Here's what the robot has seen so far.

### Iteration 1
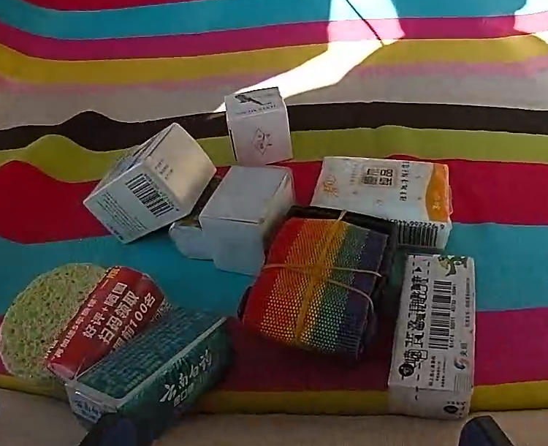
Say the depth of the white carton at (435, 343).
161 mm
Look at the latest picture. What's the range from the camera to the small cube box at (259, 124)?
288 mm
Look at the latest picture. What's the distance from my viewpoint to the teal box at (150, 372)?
154 mm

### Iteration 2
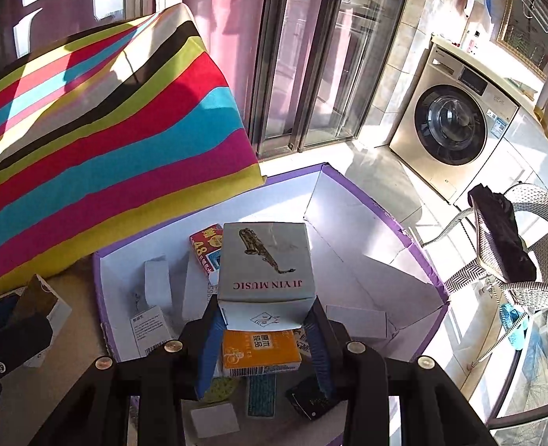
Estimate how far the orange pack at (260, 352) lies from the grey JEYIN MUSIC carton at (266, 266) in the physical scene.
146 mm
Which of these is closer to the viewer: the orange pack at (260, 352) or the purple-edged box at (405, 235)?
The orange pack
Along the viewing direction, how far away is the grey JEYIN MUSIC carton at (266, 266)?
100 mm
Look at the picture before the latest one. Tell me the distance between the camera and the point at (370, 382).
178 mm
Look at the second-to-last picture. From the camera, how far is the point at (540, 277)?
208 mm
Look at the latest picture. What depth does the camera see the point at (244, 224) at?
113 mm
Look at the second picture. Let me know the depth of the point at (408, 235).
253 mm
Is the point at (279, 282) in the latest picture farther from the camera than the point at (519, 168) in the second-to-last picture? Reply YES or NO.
NO
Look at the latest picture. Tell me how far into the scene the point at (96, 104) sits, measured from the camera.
270 mm
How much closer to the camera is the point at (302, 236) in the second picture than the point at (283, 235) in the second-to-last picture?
97 mm
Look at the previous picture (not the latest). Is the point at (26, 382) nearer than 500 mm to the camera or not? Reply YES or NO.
YES
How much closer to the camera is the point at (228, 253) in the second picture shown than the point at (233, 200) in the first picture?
120 mm
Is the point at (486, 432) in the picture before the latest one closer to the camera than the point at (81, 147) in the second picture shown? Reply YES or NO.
YES
